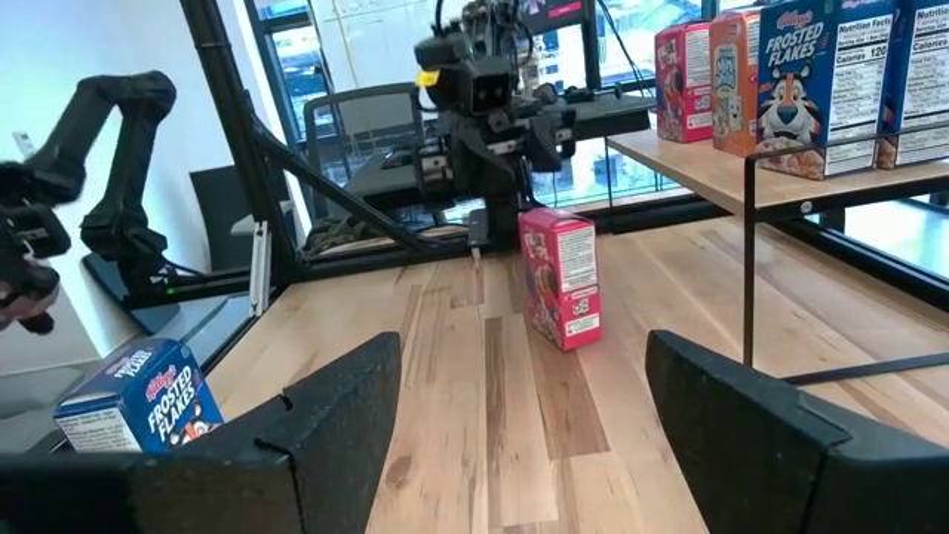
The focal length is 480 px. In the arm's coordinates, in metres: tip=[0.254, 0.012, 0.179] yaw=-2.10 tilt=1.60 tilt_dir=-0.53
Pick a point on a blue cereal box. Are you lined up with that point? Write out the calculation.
Blue cereal box: pixel (143, 408)
Going straight down, the gripper lands: below the picture
Error right in the picture ~ -0.233 m
Error up in the picture ~ 0.147 m
Picture right, in the arm's axes = (cos(yaw), sin(yaw)) = (cos(-2.10), sin(-2.10)) = (-0.505, -0.863)
Picture up, in the arm's axes = (-sin(yaw), cos(yaw)) = (0.863, -0.505)
Move = error right * picture right + error up * picture up = -0.233 * (-0.505, -0.863) + 0.147 * (0.863, -0.505) = (0.245, 0.127) m
New position = tip + move = (0.254, 0.012) + (0.245, 0.127) = (0.499, 0.139) m
Distance to move = sqrt(0.245**2 + 0.127**2) = 0.276 m
Lined up (within 0.02 m)? 0.276 >= 0.02, so no
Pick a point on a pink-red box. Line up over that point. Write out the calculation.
Pink-red box: pixel (558, 235)
Going straight down, the gripper lands: below the picture
Error right in the picture ~ 0.044 m
Error up in the picture ~ 0.312 m
Picture right, in the arm's axes = (cos(yaw), sin(yaw)) = (cos(-2.10), sin(-2.10)) = (-0.505, -0.863)
Picture up, in the arm's axes = (-sin(yaw), cos(yaw)) = (0.863, -0.505)
Move = error right * picture right + error up * picture up = 0.044 * (-0.505, -0.863) + 0.312 * (0.863, -0.505) = (0.247, -0.196) m
New position = tip + move = (0.254, 0.012) + (0.247, -0.196) = (0.501, -0.184) m
Distance to move = sqrt(0.247**2 + (-0.196)**2) = 0.315 m
Already lined up (within 0.02 m)? 0.315 >= 0.02, so no
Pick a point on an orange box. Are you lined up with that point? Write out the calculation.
Orange box: pixel (736, 24)
Going straight down, the gripper lands: below the picture
Error right in the picture ~ 0.223 m
Error up in the picture ~ 0.365 m
Picture right, in the arm's axes = (cos(yaw), sin(yaw)) = (cos(-2.10), sin(-2.10)) = (-0.505, -0.863)
Picture up, in the arm's axes = (-sin(yaw), cos(yaw)) = (0.863, -0.505)
Move = error right * picture right + error up * picture up = 0.223 * (-0.505, -0.863) + 0.365 * (0.863, -0.505) = (0.202, -0.377) m
New position = tip + move = (0.254, 0.012) + (0.202, -0.377) = (0.456, -0.365) m
Distance to move = sqrt(0.202**2 + (-0.377)**2) = 0.428 m
Lined up (within 0.02 m)? 0.428 >= 0.02, so no
